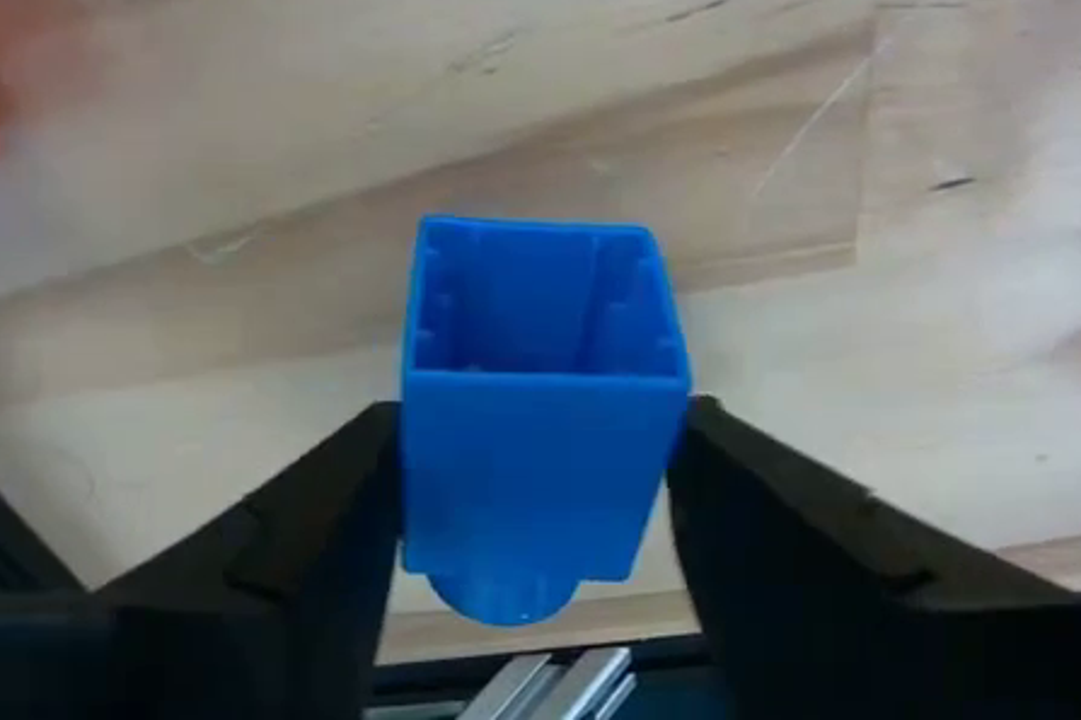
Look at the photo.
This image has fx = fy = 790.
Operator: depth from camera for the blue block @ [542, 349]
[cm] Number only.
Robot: 11.3
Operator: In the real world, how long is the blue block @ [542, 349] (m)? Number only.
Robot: 0.056
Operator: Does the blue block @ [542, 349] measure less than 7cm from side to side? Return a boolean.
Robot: True
